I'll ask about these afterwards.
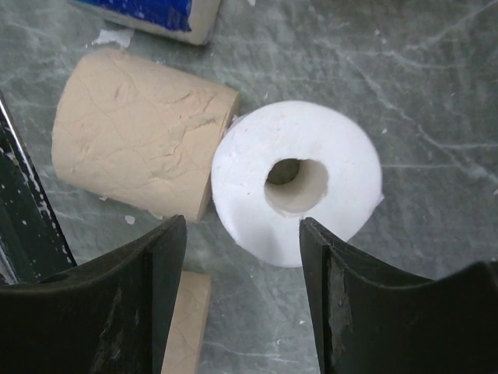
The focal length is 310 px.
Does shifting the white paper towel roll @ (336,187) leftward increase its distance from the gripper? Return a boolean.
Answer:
false
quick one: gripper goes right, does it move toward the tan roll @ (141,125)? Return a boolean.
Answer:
false
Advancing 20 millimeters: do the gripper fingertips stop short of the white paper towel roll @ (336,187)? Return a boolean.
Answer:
true
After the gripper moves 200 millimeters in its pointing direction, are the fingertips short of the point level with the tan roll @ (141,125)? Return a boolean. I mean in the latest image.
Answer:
false
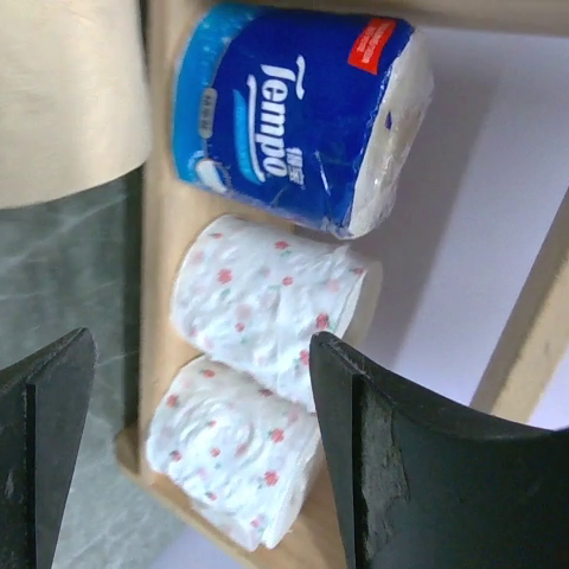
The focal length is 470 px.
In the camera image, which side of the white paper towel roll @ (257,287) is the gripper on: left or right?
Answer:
left
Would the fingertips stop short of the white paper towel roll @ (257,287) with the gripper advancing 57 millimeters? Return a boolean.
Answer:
true
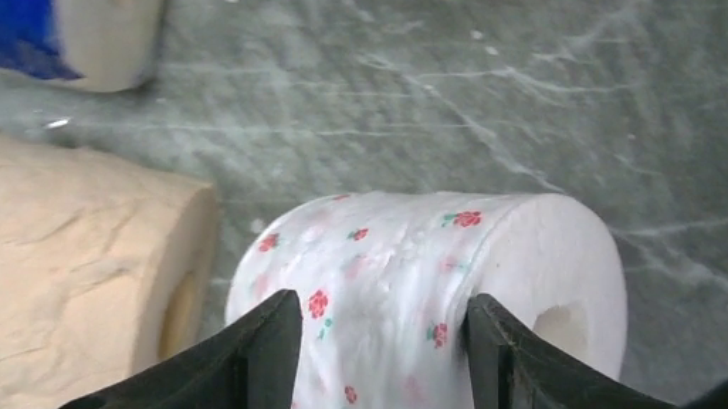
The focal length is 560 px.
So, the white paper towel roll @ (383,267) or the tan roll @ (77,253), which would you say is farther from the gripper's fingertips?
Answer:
the tan roll
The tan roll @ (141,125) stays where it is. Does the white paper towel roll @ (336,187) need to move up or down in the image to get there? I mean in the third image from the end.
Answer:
up
